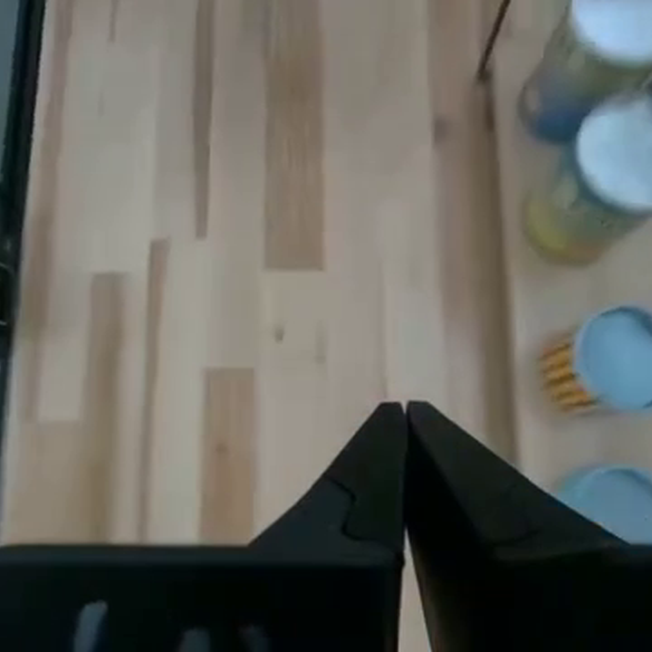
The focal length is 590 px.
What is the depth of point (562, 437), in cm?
37.9
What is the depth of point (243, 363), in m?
0.433
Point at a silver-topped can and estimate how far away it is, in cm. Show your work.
Location: (616, 37)
Opposite edges: (550, 37), (640, 85)
Apparent size = √((640 − 550)² + (85 − 37)²) = 102 px
True size ≈ 6.0 cm
Distance = focal length × true size ÷ apparent size = 590 × 6.0 ÷ 102 = 34.7 cm
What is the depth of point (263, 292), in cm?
44.2
